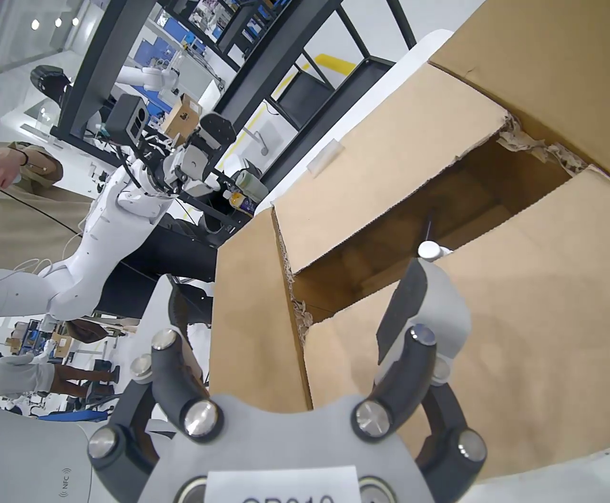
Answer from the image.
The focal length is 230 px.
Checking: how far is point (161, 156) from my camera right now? Approximately 0.404 m
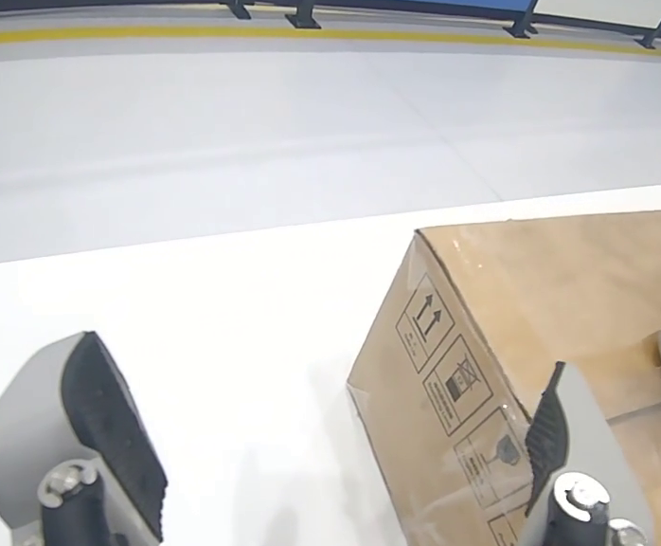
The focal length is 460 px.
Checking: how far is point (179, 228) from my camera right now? Approximately 1.314 m
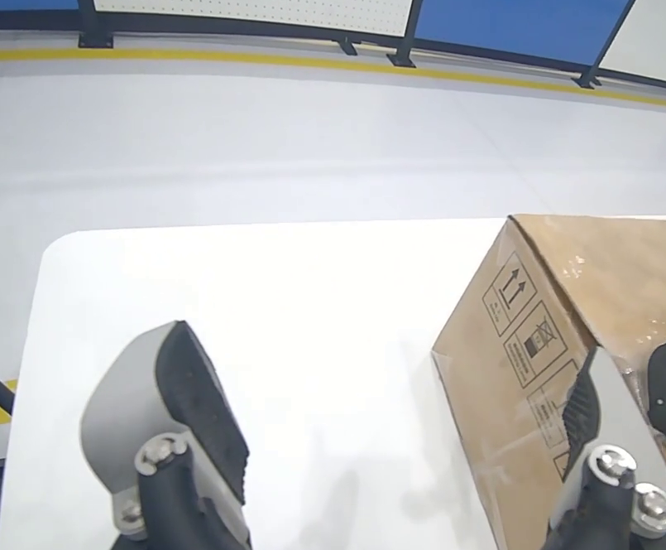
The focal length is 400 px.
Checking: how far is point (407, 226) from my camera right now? Approximately 0.465 m
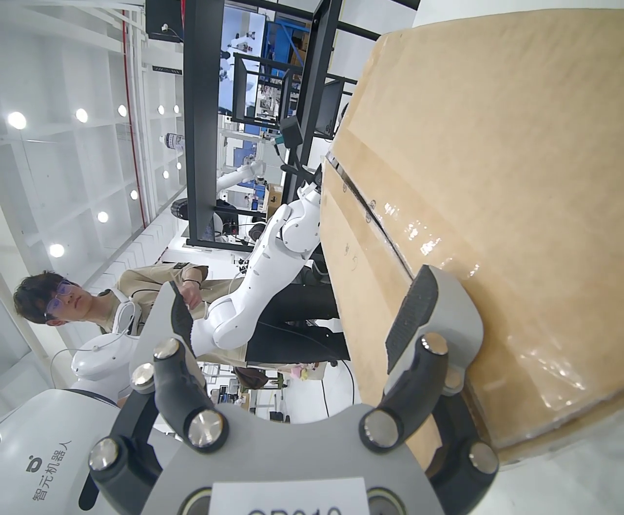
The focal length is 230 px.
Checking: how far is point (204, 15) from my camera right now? Approximately 0.548 m
